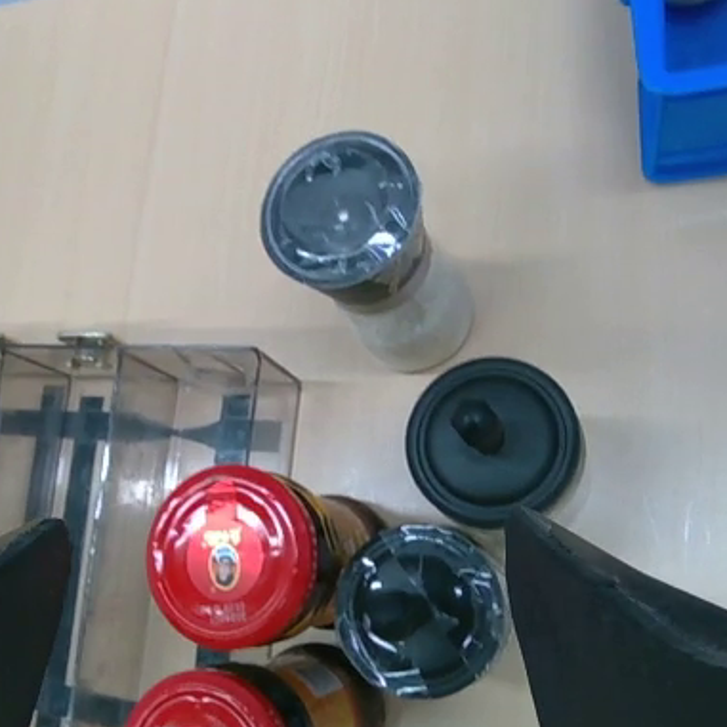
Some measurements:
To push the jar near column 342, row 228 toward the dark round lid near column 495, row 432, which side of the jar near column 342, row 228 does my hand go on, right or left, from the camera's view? Left
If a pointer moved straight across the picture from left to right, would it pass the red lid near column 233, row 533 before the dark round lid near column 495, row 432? Yes
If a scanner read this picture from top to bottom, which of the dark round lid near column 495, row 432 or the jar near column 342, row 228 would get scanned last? The dark round lid
